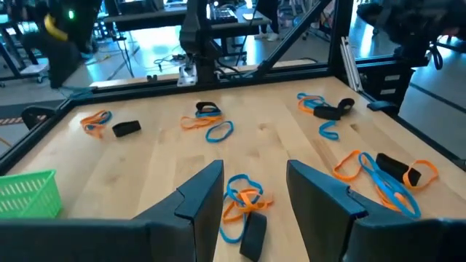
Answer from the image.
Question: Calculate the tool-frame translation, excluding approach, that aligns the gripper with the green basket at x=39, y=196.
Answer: 249 mm left; 114 mm down

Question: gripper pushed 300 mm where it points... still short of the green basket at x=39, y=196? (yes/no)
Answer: No

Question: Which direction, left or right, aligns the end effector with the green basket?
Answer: Left

